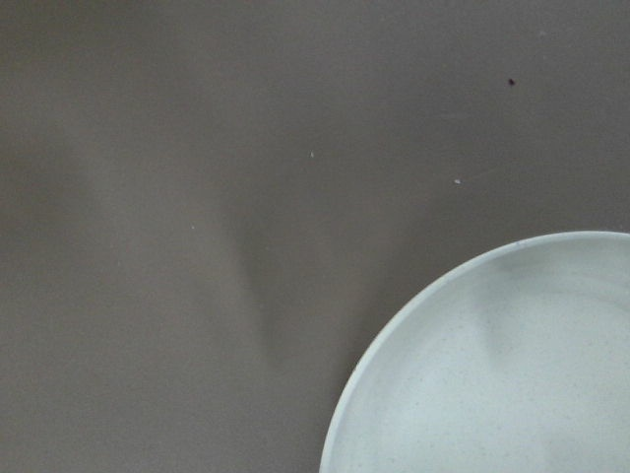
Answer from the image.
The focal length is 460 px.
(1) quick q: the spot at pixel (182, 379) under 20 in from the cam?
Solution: Yep
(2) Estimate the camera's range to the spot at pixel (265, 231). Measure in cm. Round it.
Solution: Close to 19 cm.
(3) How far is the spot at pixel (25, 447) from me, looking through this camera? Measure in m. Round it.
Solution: 0.19 m or so.
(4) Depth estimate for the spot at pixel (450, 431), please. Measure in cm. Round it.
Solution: Estimated at 19 cm.
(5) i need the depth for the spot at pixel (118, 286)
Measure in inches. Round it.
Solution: Around 7 in.
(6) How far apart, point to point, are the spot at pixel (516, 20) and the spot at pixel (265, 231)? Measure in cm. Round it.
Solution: Best guess: 14 cm.
